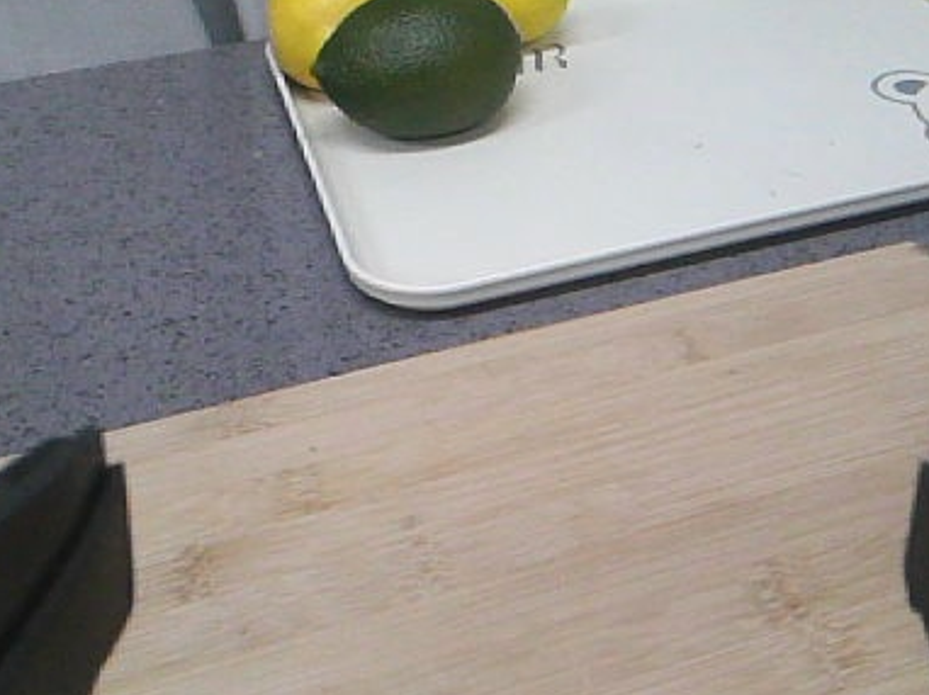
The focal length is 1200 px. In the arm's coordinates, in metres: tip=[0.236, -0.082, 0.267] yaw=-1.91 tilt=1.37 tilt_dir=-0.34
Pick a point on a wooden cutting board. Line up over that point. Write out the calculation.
Wooden cutting board: at (545, 596)
Spot straight below the gripper: below the picture
Offset right in the picture ≈ 0.012 m
Offset up in the picture ≈ 0.113 m
Picture right, in the arm's axes = (cos(yaw), sin(yaw)) = (cos(-1.91), sin(-1.91)) = (-0.333, -0.943)
Picture up, in the arm's axes = (-sin(yaw), cos(yaw)) = (0.943, -0.333)
Move = offset right × picture right + offset up × picture up = 0.012 × (-0.333, -0.943) + 0.113 × (0.943, -0.333) = (0.103, -0.049) m
Goal = tip + move = (0.236, -0.082) + (0.103, -0.049) = (0.339, -0.131) m
Distance to move = √(0.103² + (-0.049)²) = 0.114 m
Lined up to begin with (within 0.02 m)? 0.114 ≥ 0.02, so no
